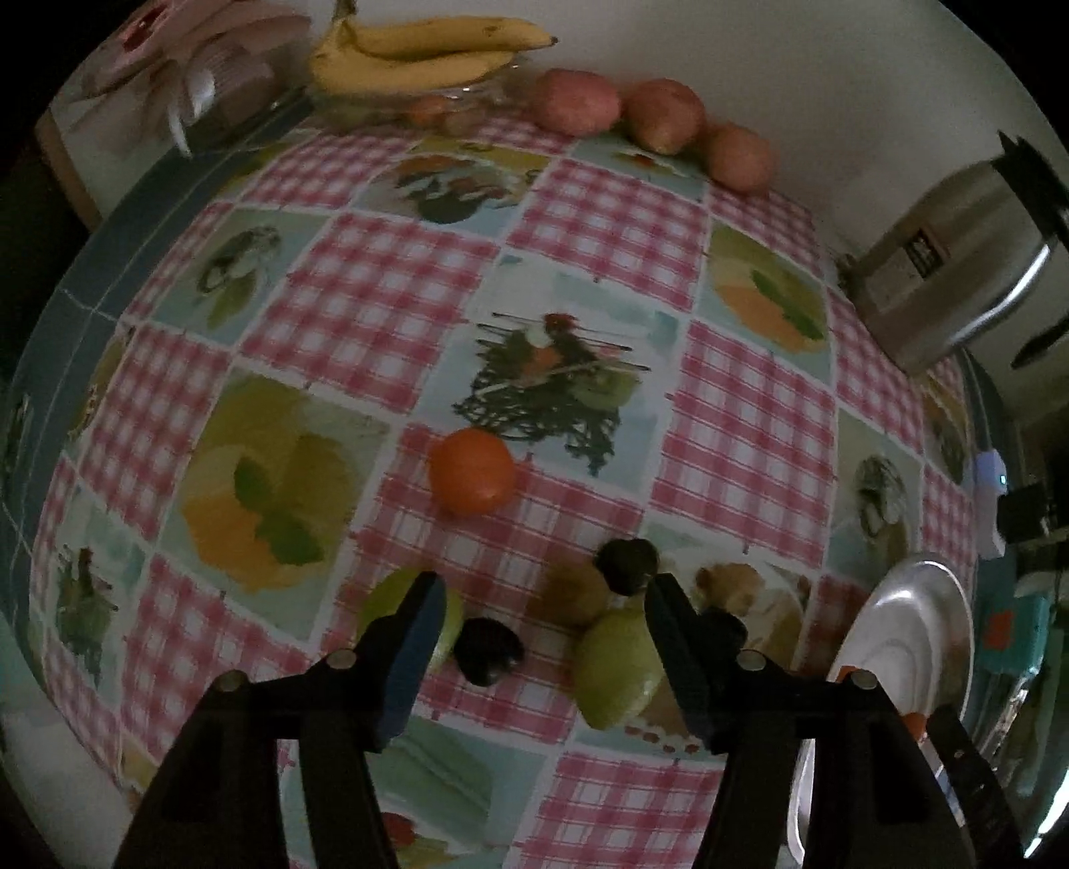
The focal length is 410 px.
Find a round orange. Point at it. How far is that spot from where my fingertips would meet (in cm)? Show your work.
Where the fingertips would meet: at (540, 576), depth ≈ 13.1 cm
Round orange: at (473, 468), depth ≈ 16.3 cm
Ahead = object depth - fingertip depth = 16.3 - 13.1 = 3.2 cm
Right of the fingertips ≈ -2.7 cm
Down from the fingertips ≈ -3.5 cm
Straight-line distance = √(ahead² + right² + down²) = √(3.2² + (-2.7)² + (-3.5)²) = 5.5 cm
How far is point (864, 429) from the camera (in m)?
0.23
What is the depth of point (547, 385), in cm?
21.0
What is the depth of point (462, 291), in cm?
21.8
